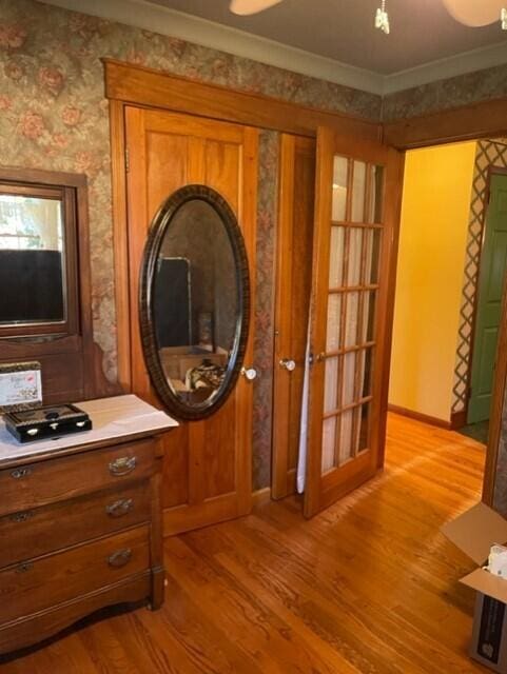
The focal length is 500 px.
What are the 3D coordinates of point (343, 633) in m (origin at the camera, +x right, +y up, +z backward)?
(0.35, -1.15, -1.93)

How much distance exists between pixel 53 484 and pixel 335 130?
2070 mm

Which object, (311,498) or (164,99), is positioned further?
(311,498)

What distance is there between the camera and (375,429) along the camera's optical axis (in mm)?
3199

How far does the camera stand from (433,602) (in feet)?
6.97

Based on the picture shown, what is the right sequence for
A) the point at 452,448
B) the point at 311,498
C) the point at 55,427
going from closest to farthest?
1. the point at 55,427
2. the point at 311,498
3. the point at 452,448

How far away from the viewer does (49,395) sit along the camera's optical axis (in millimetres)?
2045

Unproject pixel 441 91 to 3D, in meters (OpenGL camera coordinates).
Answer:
(1.00, 1.32, -2.67)

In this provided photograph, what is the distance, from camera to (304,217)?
2725mm

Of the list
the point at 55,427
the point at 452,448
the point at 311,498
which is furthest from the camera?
the point at 452,448

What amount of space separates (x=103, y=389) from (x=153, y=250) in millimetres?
647

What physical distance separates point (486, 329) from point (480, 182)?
1187 millimetres

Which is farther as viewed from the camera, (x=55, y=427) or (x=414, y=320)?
(x=414, y=320)

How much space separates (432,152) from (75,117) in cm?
301

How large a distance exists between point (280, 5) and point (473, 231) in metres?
2.53

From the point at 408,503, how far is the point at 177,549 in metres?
1.37

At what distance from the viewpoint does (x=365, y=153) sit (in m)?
2.71

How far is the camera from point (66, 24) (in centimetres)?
189

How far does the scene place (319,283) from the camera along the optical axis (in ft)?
8.30

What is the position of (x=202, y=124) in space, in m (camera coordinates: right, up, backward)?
(-0.23, 0.97, -2.28)

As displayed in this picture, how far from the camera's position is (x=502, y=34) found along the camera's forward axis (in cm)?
226

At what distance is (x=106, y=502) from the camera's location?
1.82 m

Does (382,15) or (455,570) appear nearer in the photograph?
(382,15)
